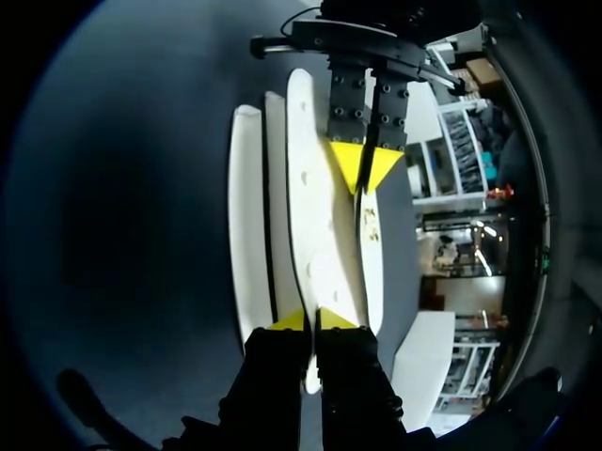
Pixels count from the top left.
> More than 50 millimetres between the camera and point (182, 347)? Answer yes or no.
yes
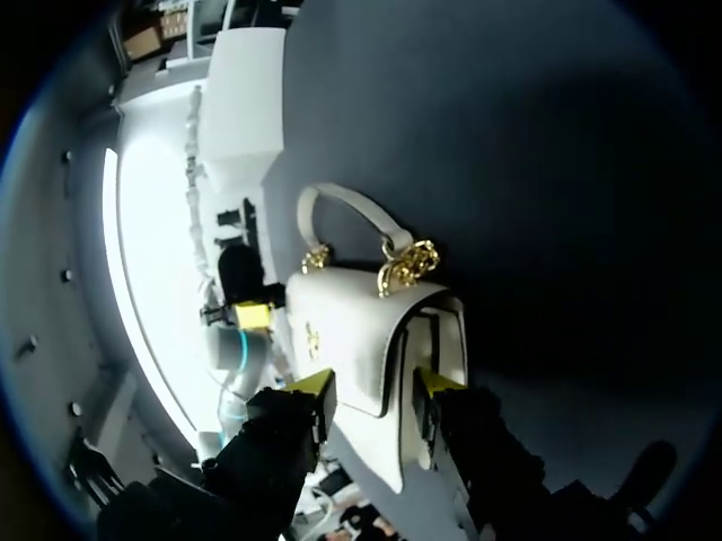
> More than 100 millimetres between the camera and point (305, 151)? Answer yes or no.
yes
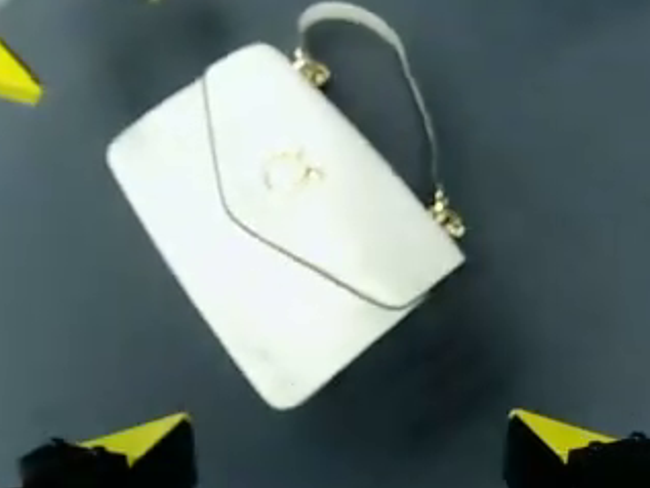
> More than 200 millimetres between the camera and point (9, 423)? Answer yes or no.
yes
